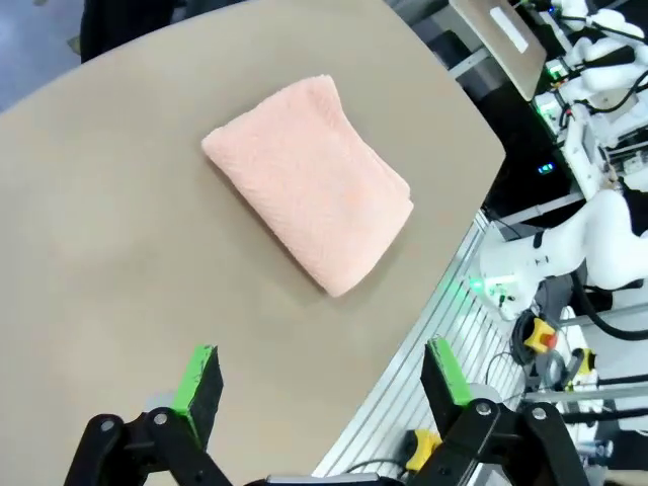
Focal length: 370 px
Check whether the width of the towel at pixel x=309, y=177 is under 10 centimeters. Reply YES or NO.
NO
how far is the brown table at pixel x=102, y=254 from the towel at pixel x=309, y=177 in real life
25.9 centimeters
